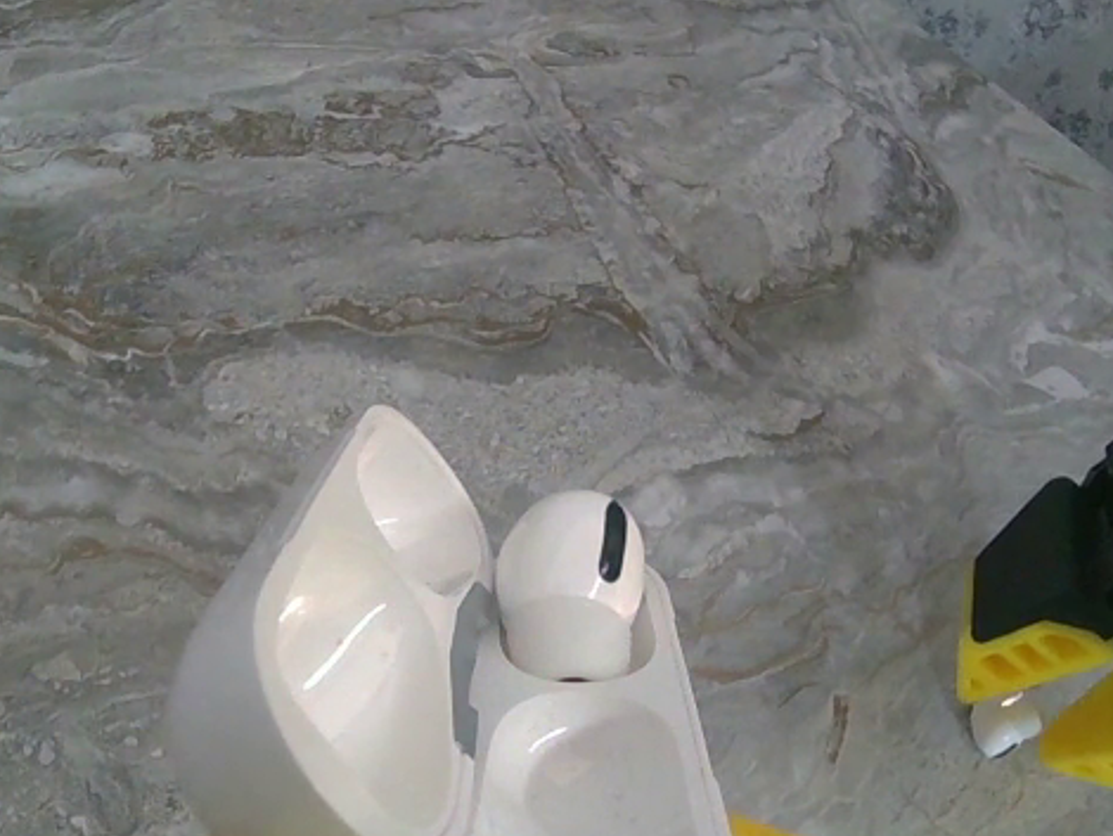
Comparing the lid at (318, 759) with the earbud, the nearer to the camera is the lid.
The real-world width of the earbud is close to 13 mm.
